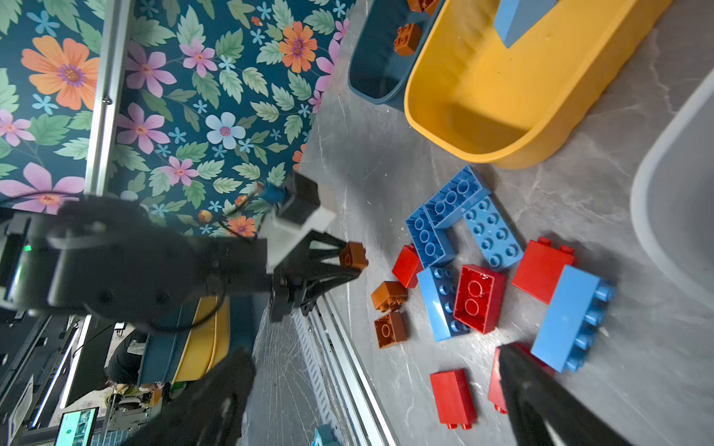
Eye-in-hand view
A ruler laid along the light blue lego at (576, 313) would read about 2.5 inches.
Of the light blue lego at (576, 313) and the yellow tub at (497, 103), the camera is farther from the yellow tub.
